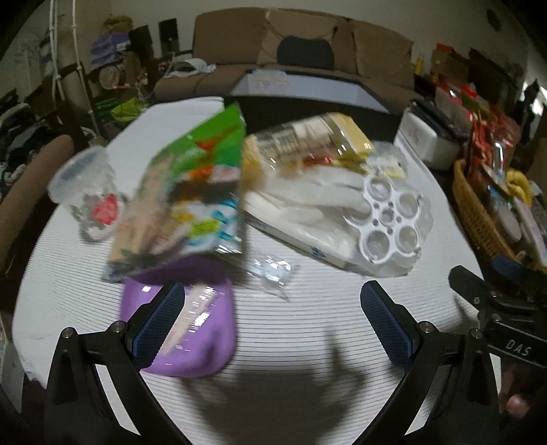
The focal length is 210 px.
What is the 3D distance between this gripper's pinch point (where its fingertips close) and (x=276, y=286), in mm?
101

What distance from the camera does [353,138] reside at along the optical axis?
0.821 ft

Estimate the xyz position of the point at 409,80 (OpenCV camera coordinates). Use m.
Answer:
(1.095, -1.128, 1.128)

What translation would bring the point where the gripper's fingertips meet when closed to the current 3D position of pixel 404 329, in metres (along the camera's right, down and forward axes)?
(0.052, 0.007, -0.068)

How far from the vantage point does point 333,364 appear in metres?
0.170

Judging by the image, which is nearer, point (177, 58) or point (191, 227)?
point (191, 227)

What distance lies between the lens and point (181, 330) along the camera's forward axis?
18.6cm

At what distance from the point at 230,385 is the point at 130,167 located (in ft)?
1.413

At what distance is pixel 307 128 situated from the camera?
0.890ft

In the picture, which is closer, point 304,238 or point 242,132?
point 304,238

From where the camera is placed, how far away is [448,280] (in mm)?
221

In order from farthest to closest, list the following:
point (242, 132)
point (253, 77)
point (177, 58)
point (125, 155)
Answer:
point (177, 58) → point (253, 77) → point (125, 155) → point (242, 132)

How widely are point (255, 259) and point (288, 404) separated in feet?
0.548

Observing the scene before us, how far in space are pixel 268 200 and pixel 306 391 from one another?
0.722 feet

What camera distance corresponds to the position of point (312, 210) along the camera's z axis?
24.0 cm

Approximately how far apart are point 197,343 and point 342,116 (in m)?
0.343

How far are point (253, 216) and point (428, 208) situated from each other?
0.773 feet

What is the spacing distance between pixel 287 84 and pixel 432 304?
0.613 meters

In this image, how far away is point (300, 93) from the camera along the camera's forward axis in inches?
21.04

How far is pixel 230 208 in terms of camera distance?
0.198 meters

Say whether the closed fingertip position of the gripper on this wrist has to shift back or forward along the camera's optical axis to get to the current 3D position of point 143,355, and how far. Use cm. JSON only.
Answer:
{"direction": "back", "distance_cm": 7.2}

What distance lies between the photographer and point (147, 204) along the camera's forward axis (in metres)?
0.266

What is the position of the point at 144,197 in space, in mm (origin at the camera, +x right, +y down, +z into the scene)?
(-195, -38, 282)

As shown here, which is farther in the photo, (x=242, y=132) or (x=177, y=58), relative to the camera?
(x=177, y=58)

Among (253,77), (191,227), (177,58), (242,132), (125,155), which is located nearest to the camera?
(191,227)

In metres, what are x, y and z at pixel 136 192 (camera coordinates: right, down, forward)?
(-0.229, -0.050, 0.304)

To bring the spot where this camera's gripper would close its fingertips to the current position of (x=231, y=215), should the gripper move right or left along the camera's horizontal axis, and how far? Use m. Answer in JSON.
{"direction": "left", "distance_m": 0.037}
